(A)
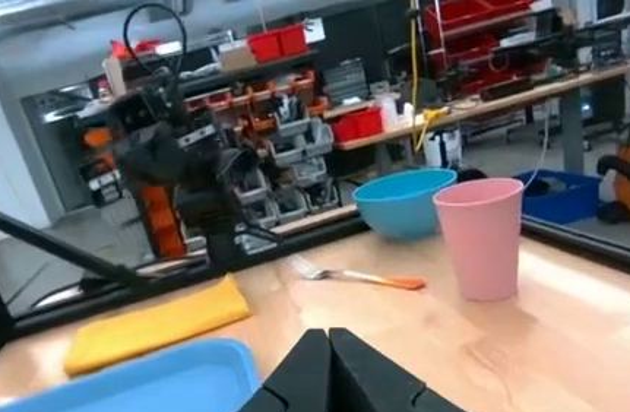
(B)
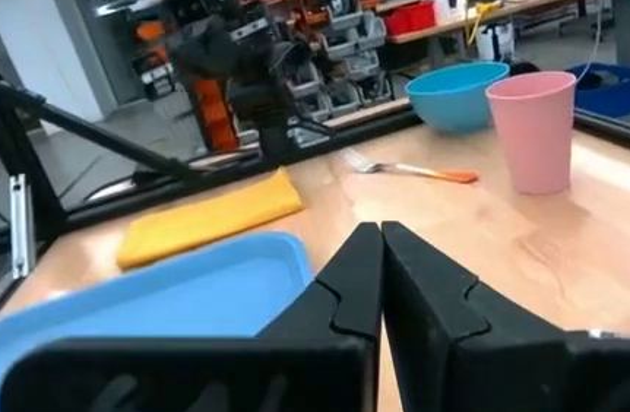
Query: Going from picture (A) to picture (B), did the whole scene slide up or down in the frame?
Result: Up
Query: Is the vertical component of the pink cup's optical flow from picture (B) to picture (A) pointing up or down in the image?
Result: Down
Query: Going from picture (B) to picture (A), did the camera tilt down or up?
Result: Up
